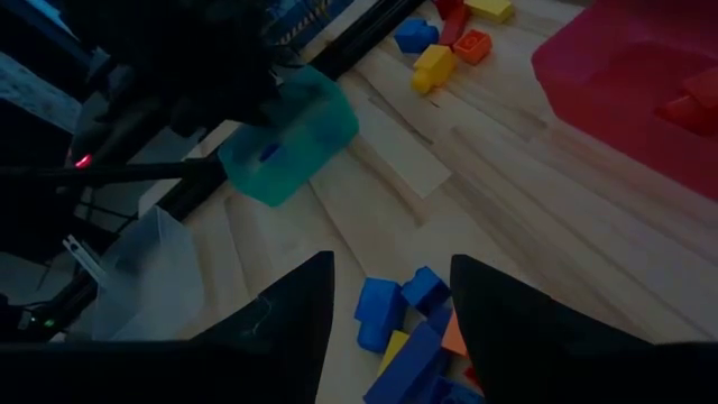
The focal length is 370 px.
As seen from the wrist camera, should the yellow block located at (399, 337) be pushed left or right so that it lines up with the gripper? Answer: Left.
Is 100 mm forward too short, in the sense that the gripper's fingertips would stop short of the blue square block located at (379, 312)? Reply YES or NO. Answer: YES.
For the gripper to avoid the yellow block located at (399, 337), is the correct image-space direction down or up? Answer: Up.
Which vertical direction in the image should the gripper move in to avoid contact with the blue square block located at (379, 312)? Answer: Up.
